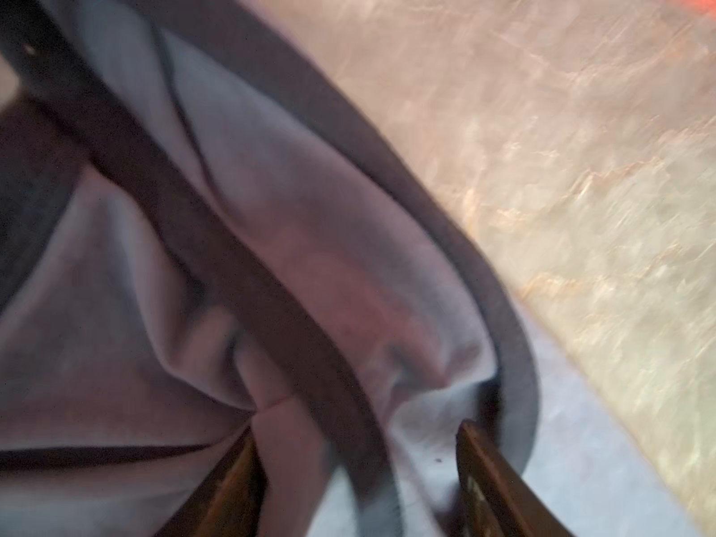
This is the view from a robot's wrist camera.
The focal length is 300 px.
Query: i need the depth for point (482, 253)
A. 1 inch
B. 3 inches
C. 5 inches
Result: C.
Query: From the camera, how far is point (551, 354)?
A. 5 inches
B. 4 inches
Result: A.
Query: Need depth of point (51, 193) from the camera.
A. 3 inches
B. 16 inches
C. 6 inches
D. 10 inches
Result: A.
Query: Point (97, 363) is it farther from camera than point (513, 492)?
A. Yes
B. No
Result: A.
